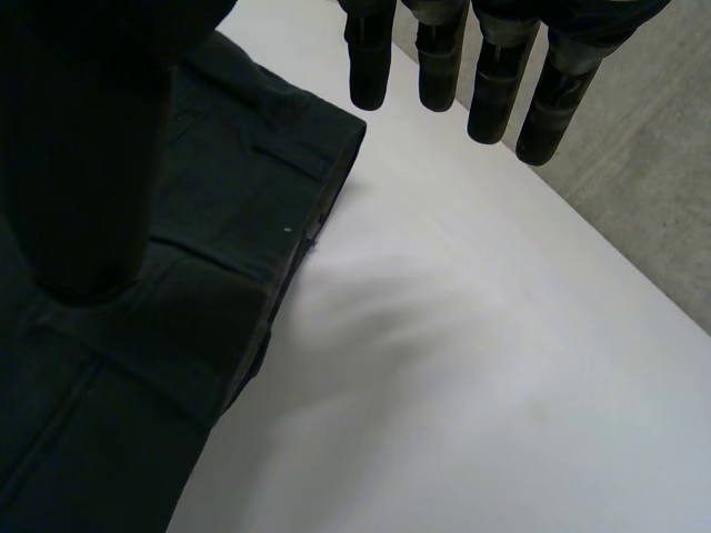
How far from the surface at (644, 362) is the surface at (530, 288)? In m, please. 0.118 metres
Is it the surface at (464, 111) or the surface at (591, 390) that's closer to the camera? the surface at (591, 390)
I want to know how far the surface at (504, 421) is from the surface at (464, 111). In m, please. 0.533 metres
